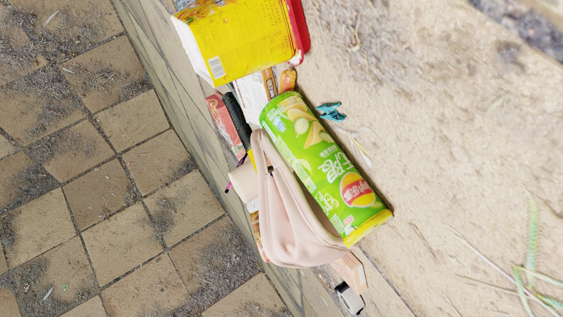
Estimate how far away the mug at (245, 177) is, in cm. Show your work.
Edges: (237, 167), (253, 200)
Real size parallel to the image plane ≈ 8.1 cm
Size in pixels = √((253 − 237)² + (200 − 167)²) = 37 px
Focal length ≈ 400 px
Distance from the camera = focal length × real size ÷ size in pixels = 400 × 8.1 ÷ 37 = 87.6 cm
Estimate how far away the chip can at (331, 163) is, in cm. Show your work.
Edges: (273, 97), (370, 231)
Real size parallel to the image plane ≈ 22.0 cm
Size in pixels = √((370 − 273)² + (231 − 97)²) = 165 px
Distance from the camera = focal length × real size ÷ size in pixels = 400 × 22.0 ÷ 165 = 53.3 cm
